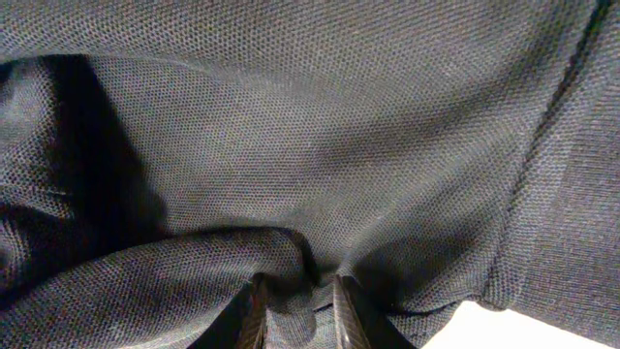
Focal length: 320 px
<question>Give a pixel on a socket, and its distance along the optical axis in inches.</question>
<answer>I don't see a socket.</answer>
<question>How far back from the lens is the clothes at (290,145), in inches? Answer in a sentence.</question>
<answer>It's about 3.7 in away.</answer>
